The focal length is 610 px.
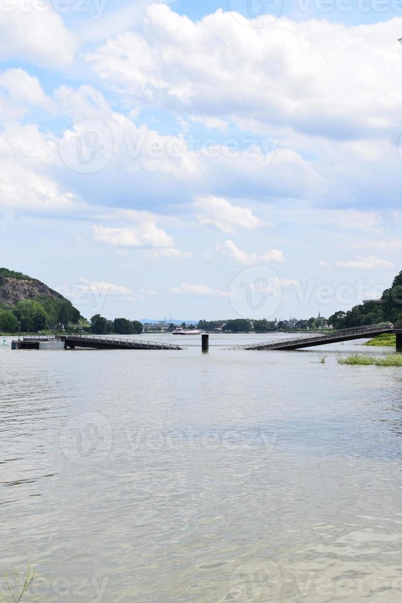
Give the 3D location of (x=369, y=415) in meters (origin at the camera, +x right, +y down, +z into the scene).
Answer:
(10.20, 6.88, 36.75)

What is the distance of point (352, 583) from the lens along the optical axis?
12.5 meters

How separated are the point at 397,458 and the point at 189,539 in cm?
1201

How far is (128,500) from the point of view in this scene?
18359mm

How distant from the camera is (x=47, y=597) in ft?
39.1

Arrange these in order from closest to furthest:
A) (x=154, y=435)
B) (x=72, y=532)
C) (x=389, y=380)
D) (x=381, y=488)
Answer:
1. (x=72, y=532)
2. (x=381, y=488)
3. (x=154, y=435)
4. (x=389, y=380)

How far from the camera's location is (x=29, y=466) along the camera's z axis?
74.3 feet

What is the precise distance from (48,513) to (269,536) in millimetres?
6298

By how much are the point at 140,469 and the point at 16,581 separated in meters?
9.82

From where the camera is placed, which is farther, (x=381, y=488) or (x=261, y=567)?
(x=381, y=488)

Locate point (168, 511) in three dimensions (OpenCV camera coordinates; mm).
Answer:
(-942, 5994, 17344)

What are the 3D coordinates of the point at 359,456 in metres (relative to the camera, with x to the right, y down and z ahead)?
(6.40, 6.23, 24.39)

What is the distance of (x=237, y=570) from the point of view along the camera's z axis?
13203 mm

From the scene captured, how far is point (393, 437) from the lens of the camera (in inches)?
1135

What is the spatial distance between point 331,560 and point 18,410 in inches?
1166

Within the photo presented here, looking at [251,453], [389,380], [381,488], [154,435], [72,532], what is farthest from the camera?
[389,380]

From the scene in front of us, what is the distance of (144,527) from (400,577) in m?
6.55

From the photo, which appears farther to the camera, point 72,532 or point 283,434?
point 283,434

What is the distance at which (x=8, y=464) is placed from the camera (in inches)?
907

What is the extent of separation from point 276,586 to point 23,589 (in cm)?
508

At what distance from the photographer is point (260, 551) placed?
14312 millimetres

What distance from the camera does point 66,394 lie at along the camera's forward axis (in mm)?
51281

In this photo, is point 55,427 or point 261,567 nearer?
point 261,567
